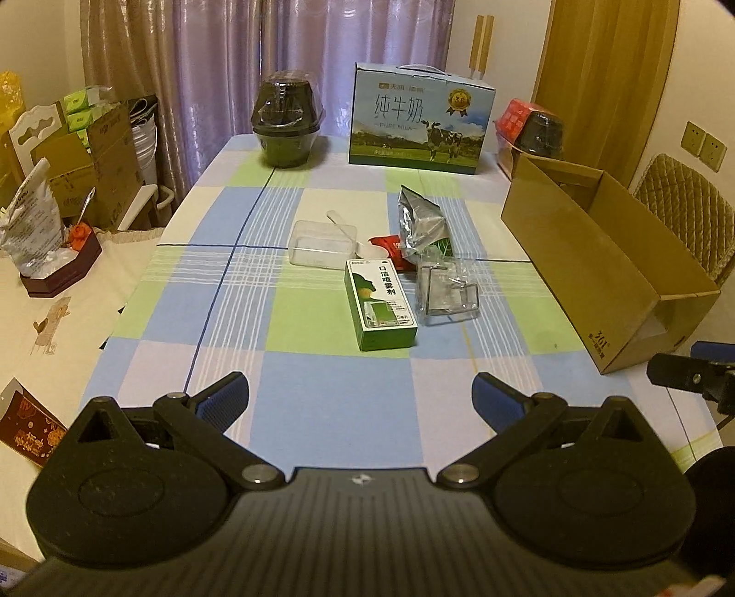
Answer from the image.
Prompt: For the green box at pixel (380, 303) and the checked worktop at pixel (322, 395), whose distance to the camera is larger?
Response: the green box

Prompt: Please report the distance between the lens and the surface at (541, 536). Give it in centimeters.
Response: roughly 3.9 cm

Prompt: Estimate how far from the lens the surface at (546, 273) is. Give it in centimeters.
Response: roughly 45.0 cm

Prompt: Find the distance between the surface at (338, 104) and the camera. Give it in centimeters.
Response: roughly 143.5 cm

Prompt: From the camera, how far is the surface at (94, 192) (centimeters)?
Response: roughly 83.3 cm

